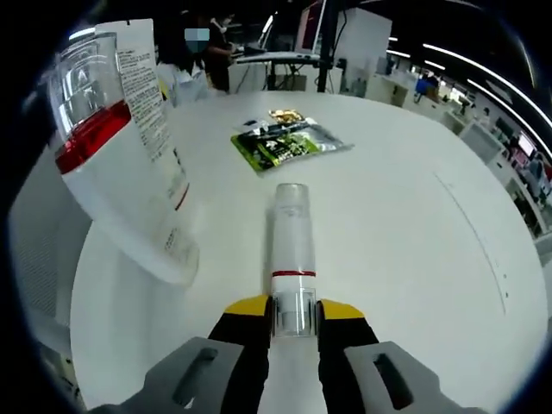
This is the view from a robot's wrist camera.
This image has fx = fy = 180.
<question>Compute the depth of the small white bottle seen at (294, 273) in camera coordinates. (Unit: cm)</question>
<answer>10.9</answer>
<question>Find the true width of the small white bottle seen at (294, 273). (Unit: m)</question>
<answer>0.028</answer>
